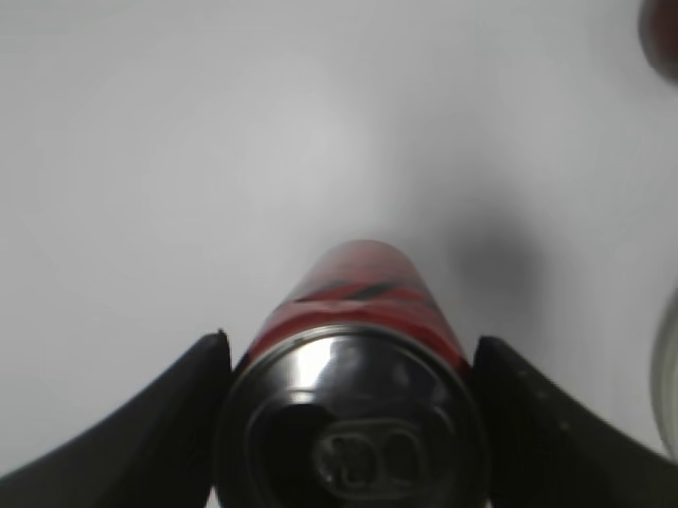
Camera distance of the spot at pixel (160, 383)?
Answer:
Roughly 95 mm.
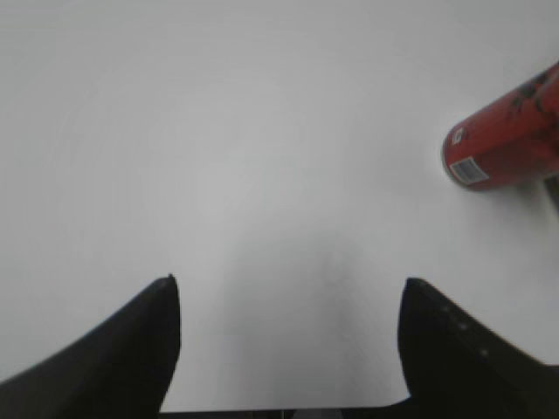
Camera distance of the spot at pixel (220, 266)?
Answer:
Roughly 298 mm.
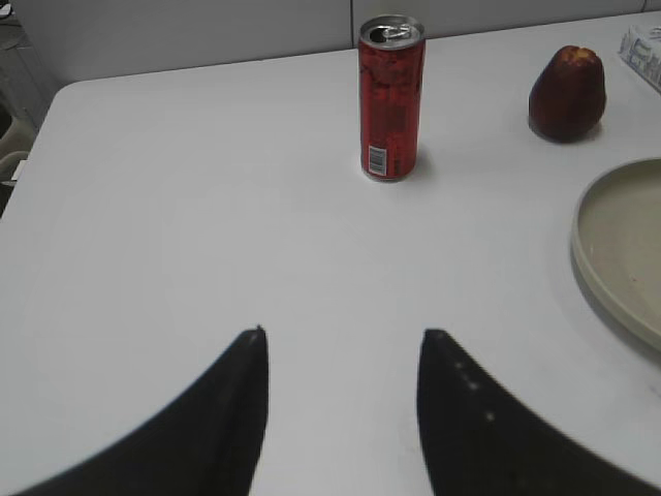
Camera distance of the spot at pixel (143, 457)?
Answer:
Roughly 70 mm.
